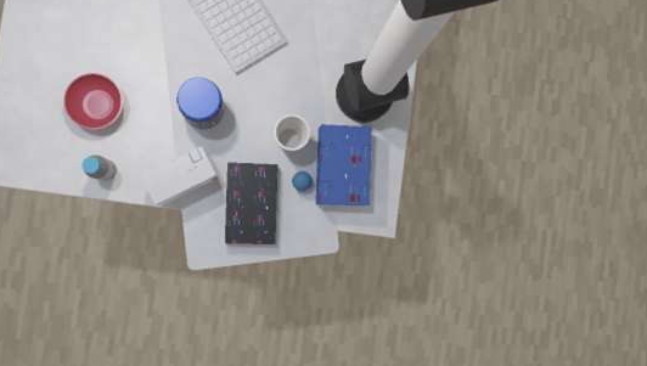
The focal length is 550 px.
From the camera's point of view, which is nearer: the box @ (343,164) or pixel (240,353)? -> the box @ (343,164)
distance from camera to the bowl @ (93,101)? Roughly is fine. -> 1135 mm
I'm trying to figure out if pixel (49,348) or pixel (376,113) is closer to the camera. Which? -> pixel (376,113)
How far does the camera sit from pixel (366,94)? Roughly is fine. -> 1055 mm
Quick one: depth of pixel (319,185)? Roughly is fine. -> 1136 mm
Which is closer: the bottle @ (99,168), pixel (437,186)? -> the bottle @ (99,168)
